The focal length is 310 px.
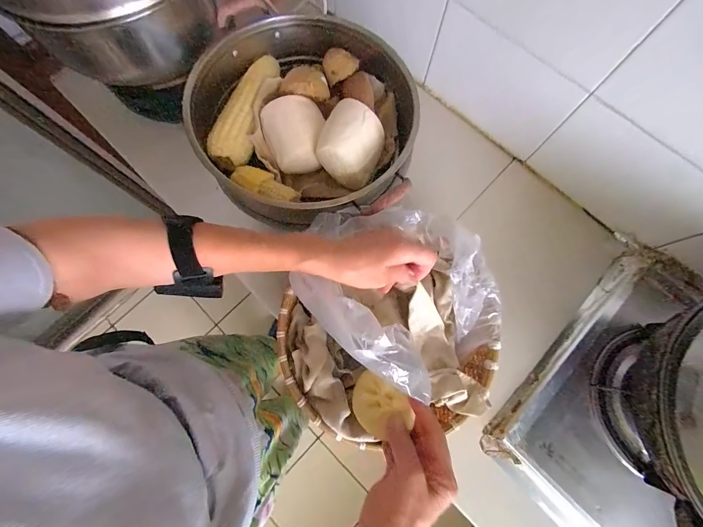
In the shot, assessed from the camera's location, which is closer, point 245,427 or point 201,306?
point 245,427

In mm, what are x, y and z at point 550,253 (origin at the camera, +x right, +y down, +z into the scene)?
(375, -19, 579)

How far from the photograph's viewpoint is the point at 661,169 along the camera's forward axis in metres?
0.482

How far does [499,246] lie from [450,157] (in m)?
0.199

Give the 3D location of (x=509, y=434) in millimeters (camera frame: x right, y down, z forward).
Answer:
(238, 258, 462)

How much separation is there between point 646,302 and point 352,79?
605 millimetres

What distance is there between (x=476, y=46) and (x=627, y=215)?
15.88 inches

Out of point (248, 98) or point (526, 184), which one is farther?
point (526, 184)

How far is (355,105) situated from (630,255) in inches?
20.86

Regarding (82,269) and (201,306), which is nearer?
(82,269)

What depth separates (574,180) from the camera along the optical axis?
0.553 m

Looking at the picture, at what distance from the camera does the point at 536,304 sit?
584 mm

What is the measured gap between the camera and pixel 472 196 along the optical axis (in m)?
0.585

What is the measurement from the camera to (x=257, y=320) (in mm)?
1373

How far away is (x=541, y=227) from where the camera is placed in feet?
1.918

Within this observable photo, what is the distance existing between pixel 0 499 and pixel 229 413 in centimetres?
23.4

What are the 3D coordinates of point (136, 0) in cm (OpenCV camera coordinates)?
(-25.9, -31.8, 37.2)

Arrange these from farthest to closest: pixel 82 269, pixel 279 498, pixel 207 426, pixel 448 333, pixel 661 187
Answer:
1. pixel 279 498
2. pixel 661 187
3. pixel 448 333
4. pixel 207 426
5. pixel 82 269

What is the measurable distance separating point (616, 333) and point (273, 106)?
2.115 feet

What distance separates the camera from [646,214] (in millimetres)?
512

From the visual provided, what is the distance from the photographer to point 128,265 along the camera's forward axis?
27.5 cm

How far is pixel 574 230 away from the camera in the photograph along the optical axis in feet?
1.860

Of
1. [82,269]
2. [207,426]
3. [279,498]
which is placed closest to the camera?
[82,269]
